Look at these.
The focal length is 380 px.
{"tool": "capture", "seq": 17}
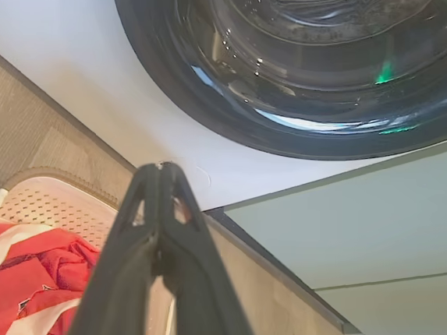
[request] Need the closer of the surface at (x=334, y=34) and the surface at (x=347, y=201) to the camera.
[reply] Going with the surface at (x=334, y=34).
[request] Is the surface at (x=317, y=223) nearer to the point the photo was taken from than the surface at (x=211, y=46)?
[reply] no
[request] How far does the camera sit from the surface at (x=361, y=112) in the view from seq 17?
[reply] Estimated at 50.1 cm.
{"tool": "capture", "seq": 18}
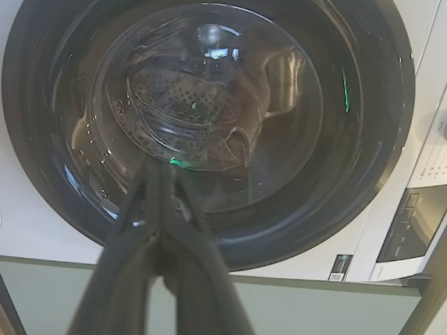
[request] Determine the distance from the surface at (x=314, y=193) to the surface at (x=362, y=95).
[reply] Approximately 14.9 cm.
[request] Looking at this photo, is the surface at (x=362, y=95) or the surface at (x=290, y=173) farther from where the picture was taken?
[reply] It's the surface at (x=290, y=173).
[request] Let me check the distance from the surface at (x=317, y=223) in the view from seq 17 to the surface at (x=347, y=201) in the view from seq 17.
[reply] The distance is about 9.9 cm.
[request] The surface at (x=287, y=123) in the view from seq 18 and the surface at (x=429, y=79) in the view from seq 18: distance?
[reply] About 16.0 cm.
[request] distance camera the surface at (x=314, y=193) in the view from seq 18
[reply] Estimated at 52.2 cm.
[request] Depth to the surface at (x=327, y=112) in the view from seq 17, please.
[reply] Looks like 50.9 cm.
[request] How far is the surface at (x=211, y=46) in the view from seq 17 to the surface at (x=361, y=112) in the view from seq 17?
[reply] 20.7 cm or so.
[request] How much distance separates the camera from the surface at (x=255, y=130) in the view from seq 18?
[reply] Somewhere near 50.9 cm.
